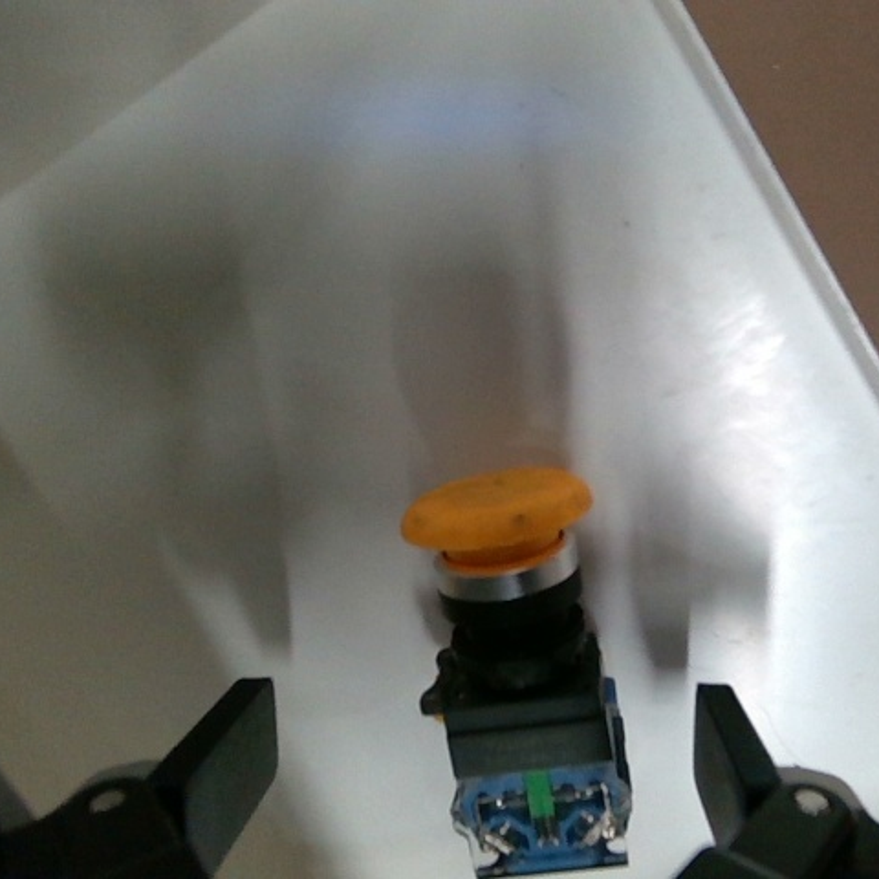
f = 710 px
the drawer near <775, 458> distance from fingertips: 8.5 centimetres
